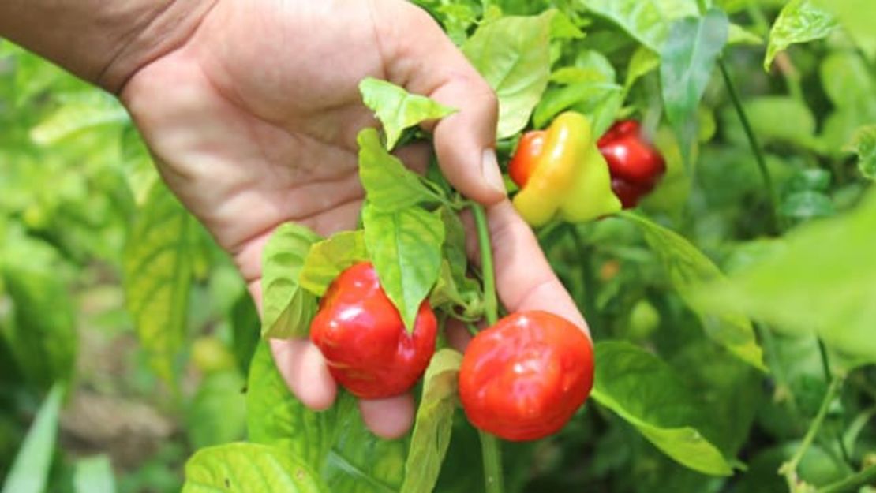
In camera coordinates, the green leaf at (160, 277) has a depth of 80 cm.
The distance from the camera to the glossy red pepper at (525, 375) is 55 cm.
A gripper closing on the glossy red pepper at (525, 375) needs an opening of about 4 cm.
